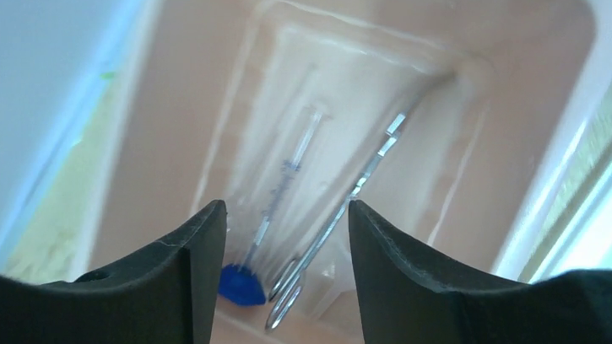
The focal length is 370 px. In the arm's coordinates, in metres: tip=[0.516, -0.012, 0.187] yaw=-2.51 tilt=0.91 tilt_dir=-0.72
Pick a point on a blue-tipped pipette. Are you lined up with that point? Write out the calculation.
Blue-tipped pipette: at (285, 173)
Going straight down, the gripper lands at: (344, 185)
Offset right in the image ≈ -0.051 m
Offset up in the image ≈ 0.010 m
Image right, in the arm's axes = (cos(yaw), sin(yaw)) = (cos(-2.51), sin(-2.51)) = (-0.807, -0.590)
Image up, in the arm's axes = (-sin(yaw), cos(yaw)) = (0.590, -0.807)
Move = offset right × image right + offset up × image up = -0.051 × (-0.807, -0.590) + 0.010 × (0.590, -0.807) = (0.047, 0.022) m
Target = tip + move = (0.516, -0.012) + (0.047, 0.022) = (0.563, 0.010) m
Length of the move = √(0.047² + 0.022²) = 0.052 m
Lined up (within 0.02 m)? 0.052 ≥ 0.02, so no
